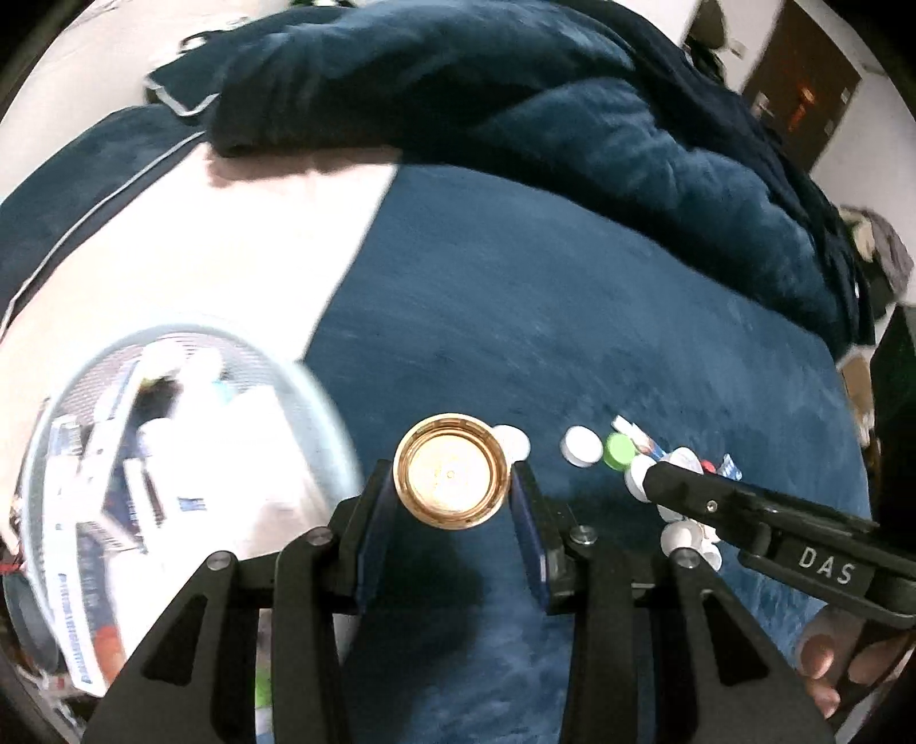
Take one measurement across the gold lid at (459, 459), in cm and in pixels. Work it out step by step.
True span: about 4.2 cm
Opposite edges: (440, 529), (471, 417)
Apparent span = sqrt((471 - 440)^2 + (529 - 417)^2) = 116 px
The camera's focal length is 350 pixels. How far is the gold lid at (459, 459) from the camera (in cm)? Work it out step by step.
Distance from the camera = focal length * true span / apparent span = 350 * 4.2 / 116 = 12.7 cm
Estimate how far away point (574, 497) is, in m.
0.246
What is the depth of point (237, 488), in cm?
13.4
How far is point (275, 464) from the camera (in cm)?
14.0
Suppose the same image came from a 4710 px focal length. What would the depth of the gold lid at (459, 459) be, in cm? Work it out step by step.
Distance from the camera = focal length * true span / apparent span = 4710 * 4.2 / 116 = 170.5 cm
